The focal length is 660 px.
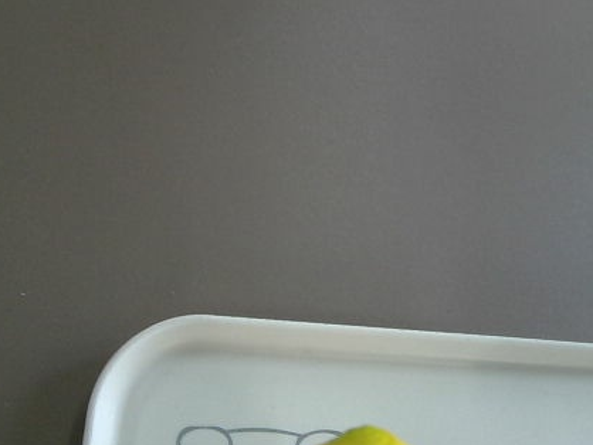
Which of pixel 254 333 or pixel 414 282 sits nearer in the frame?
pixel 254 333

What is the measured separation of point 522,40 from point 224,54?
149 millimetres

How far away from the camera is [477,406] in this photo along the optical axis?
9.71 inches

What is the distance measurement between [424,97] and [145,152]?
0.416ft

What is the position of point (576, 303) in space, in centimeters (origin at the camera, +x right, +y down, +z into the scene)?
(11.8, 3.4, 27.6)

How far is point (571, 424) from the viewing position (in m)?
0.253

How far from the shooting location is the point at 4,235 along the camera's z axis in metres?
0.230

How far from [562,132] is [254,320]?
17.9 cm

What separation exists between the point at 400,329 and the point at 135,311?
0.327 feet

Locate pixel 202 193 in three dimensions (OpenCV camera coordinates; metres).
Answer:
(-0.036, -0.011, 0.254)

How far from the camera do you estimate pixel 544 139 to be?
0.306 m

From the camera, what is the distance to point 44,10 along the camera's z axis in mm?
268

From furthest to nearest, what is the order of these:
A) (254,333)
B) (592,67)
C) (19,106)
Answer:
1. (592,67)
2. (19,106)
3. (254,333)

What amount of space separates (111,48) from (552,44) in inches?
8.31

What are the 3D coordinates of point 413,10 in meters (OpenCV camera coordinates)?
(0.055, -0.100, 0.316)

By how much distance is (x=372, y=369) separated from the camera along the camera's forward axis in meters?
0.242

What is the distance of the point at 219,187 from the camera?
10.13 inches

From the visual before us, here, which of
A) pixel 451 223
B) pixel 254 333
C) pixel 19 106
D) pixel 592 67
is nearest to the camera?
pixel 254 333

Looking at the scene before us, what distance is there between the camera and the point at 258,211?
0.845 ft

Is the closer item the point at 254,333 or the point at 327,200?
the point at 254,333

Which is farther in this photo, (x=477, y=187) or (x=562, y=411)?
(x=477, y=187)

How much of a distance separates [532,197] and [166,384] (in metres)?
0.177

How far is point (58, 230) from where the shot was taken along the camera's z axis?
236 mm
